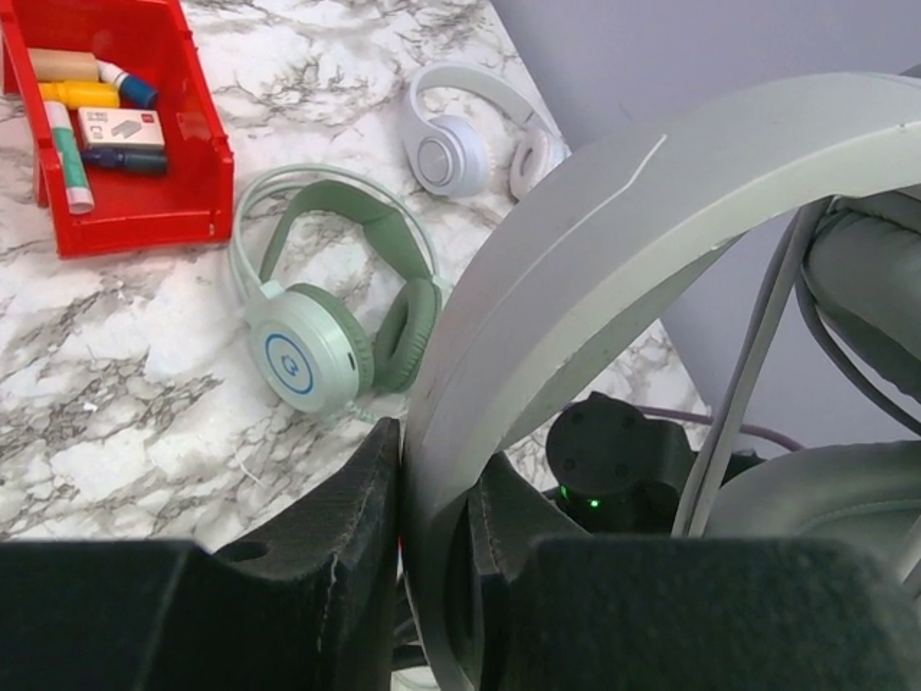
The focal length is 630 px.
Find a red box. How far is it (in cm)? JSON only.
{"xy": [170, 209], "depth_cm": 49.7}
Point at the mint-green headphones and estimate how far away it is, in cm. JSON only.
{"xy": [318, 359], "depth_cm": 44.1}
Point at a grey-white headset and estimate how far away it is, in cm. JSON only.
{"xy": [445, 147], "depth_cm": 61.3}
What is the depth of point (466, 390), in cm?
9.6
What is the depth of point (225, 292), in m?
0.51
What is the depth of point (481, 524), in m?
0.08
